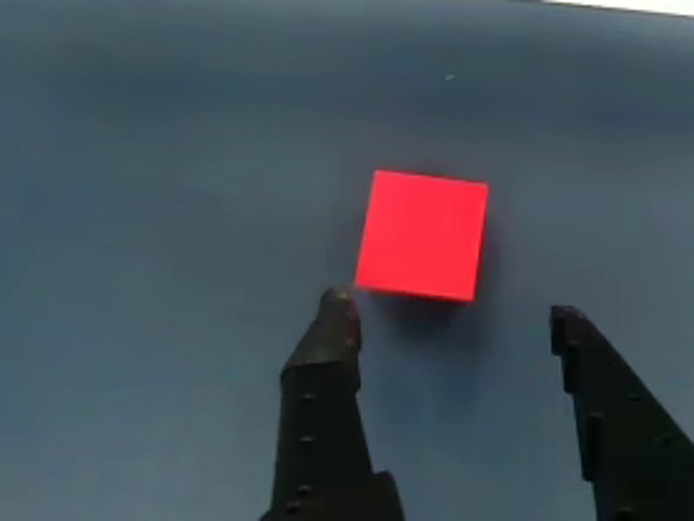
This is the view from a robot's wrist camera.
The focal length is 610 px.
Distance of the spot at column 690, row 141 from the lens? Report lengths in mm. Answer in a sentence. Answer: That's 171 millimetres.
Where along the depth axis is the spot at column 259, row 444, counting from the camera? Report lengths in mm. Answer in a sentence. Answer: The spot at column 259, row 444 sits about 185 millimetres away.
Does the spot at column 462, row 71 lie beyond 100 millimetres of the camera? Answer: yes
